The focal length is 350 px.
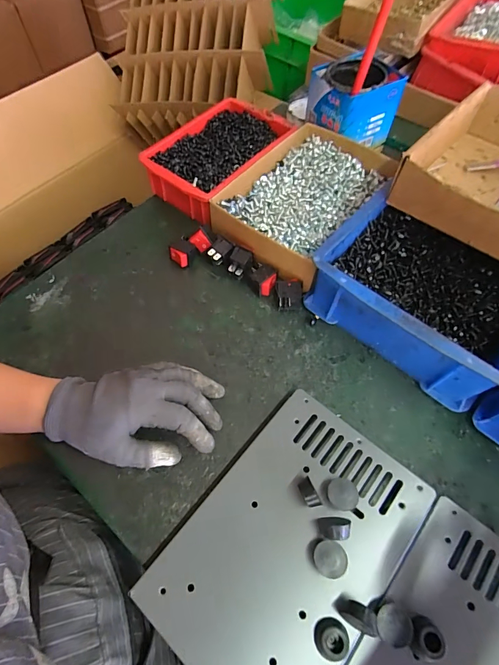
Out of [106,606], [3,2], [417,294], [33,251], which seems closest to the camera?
[106,606]

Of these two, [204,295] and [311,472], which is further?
[204,295]

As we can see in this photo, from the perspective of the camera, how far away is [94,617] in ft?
0.951

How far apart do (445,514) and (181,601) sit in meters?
0.230

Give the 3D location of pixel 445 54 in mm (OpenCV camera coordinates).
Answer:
(284, -412, 551)

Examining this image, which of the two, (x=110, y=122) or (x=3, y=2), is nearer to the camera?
(x=110, y=122)

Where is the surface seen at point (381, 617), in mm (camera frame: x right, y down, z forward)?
(94, 209, 263)

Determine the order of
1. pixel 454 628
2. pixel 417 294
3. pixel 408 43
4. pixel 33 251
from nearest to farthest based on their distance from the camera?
1. pixel 454 628
2. pixel 417 294
3. pixel 408 43
4. pixel 33 251

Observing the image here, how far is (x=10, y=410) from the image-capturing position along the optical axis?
29.8 centimetres

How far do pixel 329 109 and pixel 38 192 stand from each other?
587 mm

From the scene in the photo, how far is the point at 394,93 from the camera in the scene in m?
0.496

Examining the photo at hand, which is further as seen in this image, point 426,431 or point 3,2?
point 3,2

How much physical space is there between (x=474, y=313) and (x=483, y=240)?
78mm

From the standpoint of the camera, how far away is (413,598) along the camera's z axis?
0.919 ft

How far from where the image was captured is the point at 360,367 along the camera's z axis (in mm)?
390

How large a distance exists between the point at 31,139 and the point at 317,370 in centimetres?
73.1

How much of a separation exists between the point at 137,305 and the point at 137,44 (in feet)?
2.241

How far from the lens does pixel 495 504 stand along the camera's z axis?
1.087 ft

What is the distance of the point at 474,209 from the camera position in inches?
13.26

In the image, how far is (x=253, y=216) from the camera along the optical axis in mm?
453

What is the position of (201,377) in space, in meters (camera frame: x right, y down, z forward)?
(-0.051, 0.046, 0.345)

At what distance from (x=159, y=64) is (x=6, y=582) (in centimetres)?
83.7

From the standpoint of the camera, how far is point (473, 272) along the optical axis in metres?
0.406
